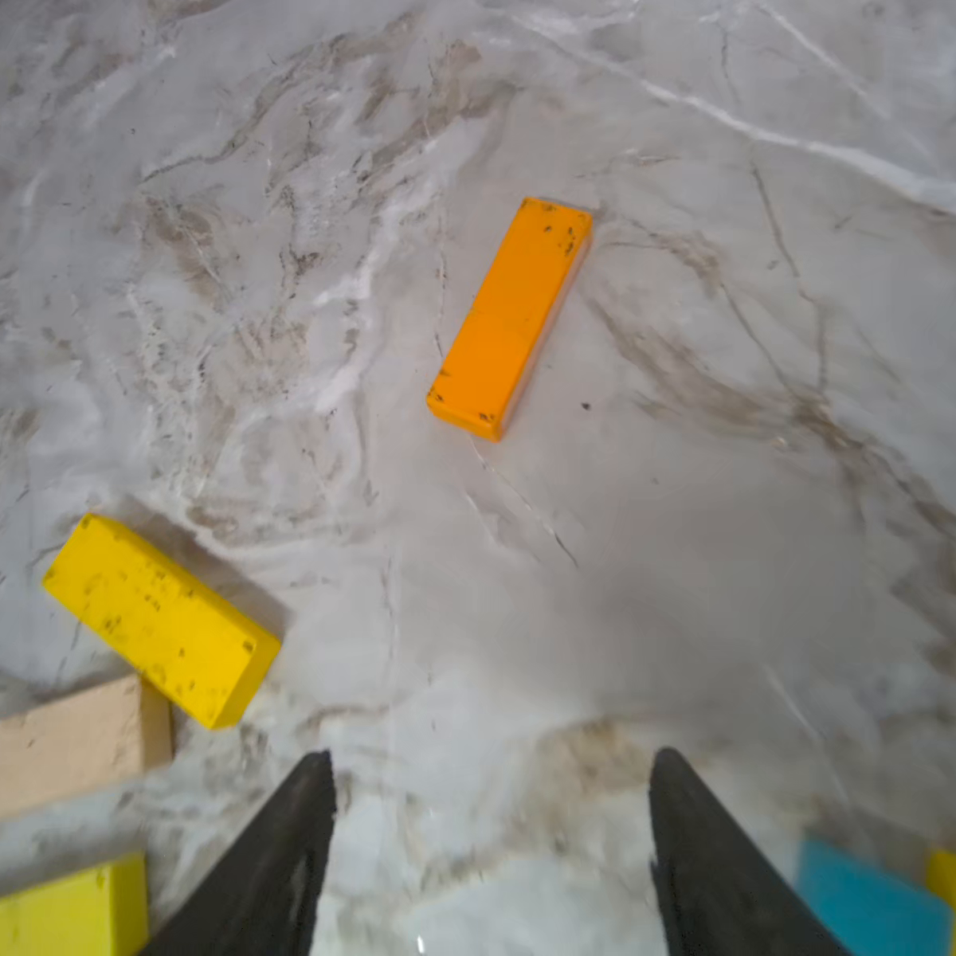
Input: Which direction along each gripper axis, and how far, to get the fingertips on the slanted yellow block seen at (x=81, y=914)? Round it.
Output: You'd move 5 in left, 4 in down and 1 in forward.
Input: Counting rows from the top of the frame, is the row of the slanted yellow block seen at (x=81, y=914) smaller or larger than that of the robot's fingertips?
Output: The row number is larger for the slanted yellow block seen at (x=81, y=914).
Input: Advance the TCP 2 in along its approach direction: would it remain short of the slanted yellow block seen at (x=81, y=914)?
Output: no
